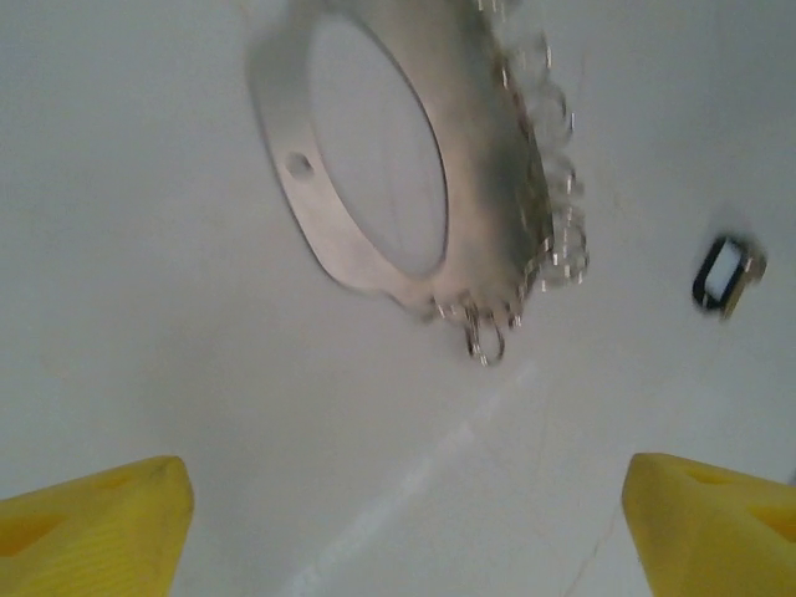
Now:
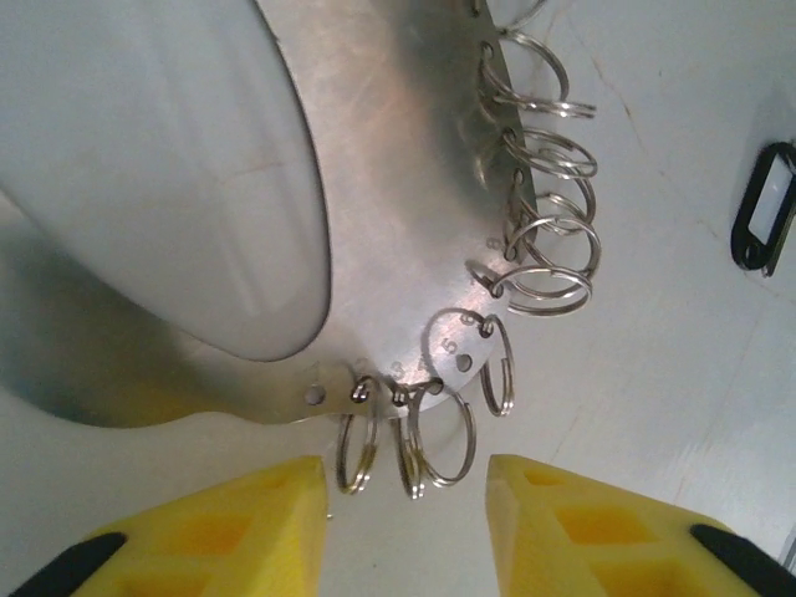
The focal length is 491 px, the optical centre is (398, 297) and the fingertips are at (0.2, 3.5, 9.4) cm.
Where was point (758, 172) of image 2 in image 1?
[713, 251]
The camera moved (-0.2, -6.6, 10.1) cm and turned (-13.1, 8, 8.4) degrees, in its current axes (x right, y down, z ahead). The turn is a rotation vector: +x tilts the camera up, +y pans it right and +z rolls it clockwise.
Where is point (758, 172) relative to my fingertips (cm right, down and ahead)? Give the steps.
In image 1: (713, 251)
Lens distortion: small
With the camera's turn undone = (713, 251) rotated by (13.1, -8, -8.4) degrees = (621, 101)
Disparity in x = 621 - 758 = -137 px
Pixels from centre = 621 - 398 = 223 px
Depth = (focal length * move right - pixels from centre * move ahead) / disparity = (491 * (-0.2) - 223 * 10.1) / (-137) = (-98.2 - 2252.3) / (-137) = -2350.5 / (-137) = 17.2 cm
Right of the camera: about 12.8 cm
Down from the camera: about -4.5 cm
Offset = (right, down, depth) - fingertips = (12.8, -4.5, 17.2) - (0.2, 3.5, 9.4) = (12.6, -8.0, 7.8) cm
If I closed now, would that point be between the fingertips? no
